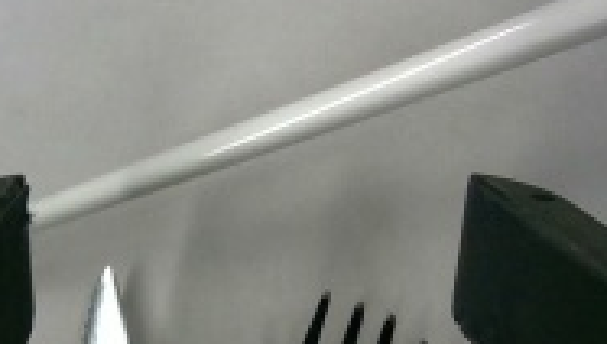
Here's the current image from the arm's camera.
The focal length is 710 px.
The distance from the camera to pixel (x=150, y=235) is 141 mm.
Of pixel (x=384, y=82) and pixel (x=261, y=232), the camera is farther from pixel (x=261, y=232).
Seen from the camera, pixel (x=361, y=30) lies at a depth of 152 mm.
The direct distance between pixel (x=225, y=215) and pixel (x=384, y=82) works out to 47 mm.
By my estimate, pixel (x=258, y=105) is 148 mm from the camera.
